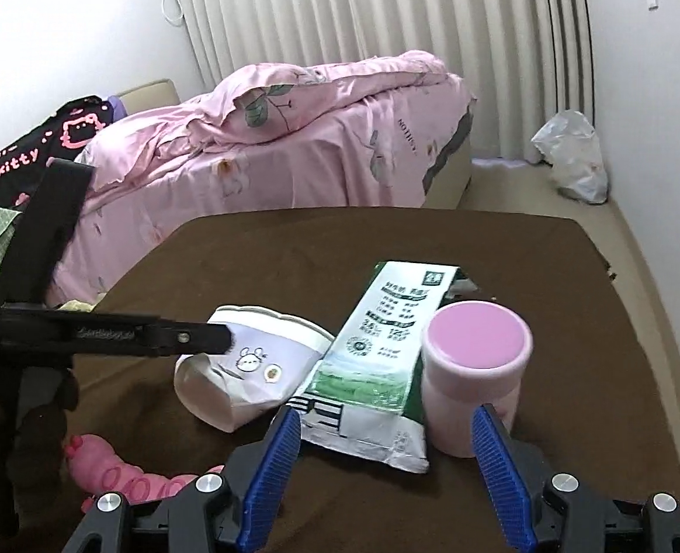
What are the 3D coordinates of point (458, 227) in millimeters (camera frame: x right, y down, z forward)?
(125, -55, 369)

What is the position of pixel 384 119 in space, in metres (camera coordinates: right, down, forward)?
(0.076, -0.297, 0.632)

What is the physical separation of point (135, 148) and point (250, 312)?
26.01 inches

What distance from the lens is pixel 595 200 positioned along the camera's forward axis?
1321 mm

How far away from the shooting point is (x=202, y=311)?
30.7cm

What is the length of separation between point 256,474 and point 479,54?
2235 millimetres

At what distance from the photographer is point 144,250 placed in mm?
807

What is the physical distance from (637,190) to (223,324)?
141.2cm

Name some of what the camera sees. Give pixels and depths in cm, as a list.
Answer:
- pink plastic bottle [473, 368]: 13.0 cm
- pink toy [122, 473]: 15.2 cm
- white plastic bag [572, 158]: 132.6 cm
- brown-covered table [561, 280]: 26.9 cm
- crushed paper cup [251, 368]: 20.6 cm
- flattened green-and-white carton [385, 351]: 19.5 cm

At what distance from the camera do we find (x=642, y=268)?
88.1 cm

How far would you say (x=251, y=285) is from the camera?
1.085ft

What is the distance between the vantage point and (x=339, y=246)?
14.32 inches

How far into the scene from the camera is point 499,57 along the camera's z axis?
163.1 cm

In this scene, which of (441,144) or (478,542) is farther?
(441,144)

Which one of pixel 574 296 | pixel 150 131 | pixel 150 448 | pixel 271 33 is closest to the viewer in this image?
pixel 150 448

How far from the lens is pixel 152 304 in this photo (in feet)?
1.103

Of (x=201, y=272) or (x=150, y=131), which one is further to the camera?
(x=150, y=131)

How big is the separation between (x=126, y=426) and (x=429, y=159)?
0.869 meters
